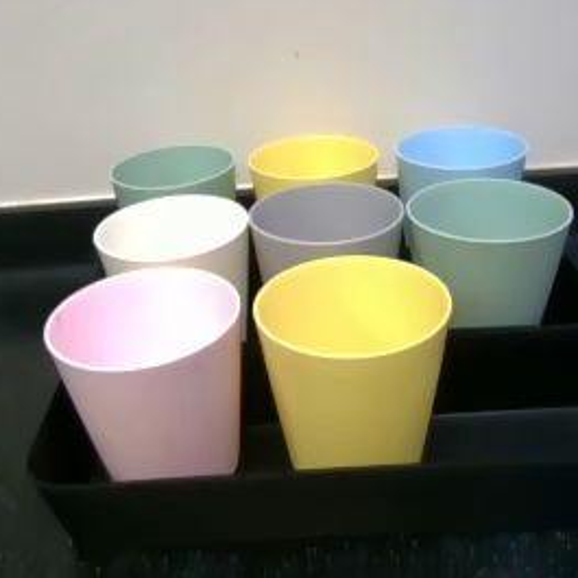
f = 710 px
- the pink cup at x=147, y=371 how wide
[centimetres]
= 6.6
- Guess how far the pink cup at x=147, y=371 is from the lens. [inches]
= 9.5
